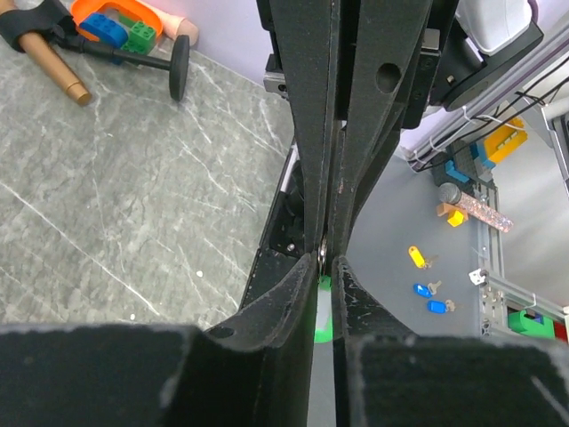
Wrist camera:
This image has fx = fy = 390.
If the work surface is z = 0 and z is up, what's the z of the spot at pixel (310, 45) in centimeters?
51.0 centimeters
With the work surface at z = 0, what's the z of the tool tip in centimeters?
46.0 centimeters
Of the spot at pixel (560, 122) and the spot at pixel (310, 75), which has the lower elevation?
the spot at pixel (560, 122)
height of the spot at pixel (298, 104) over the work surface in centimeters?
49.3 centimeters
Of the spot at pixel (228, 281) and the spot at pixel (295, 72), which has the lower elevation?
the spot at pixel (228, 281)
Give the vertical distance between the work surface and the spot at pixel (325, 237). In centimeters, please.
46.1 centimeters
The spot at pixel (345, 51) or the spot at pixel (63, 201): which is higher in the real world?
the spot at pixel (345, 51)
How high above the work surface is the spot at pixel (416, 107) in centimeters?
48.8 centimeters
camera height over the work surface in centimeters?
58.6 centimeters
